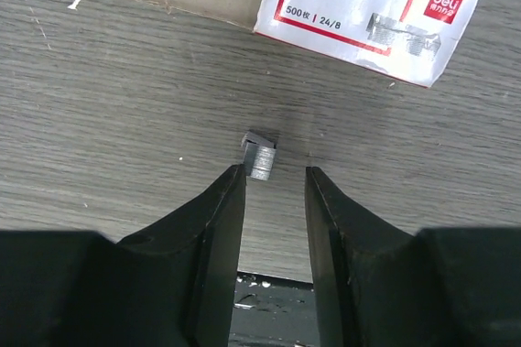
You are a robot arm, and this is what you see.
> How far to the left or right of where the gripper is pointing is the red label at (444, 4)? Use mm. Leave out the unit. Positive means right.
57
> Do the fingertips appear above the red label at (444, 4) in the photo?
no
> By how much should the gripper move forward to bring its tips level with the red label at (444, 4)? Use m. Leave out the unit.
0.026
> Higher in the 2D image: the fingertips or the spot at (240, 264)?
the fingertips
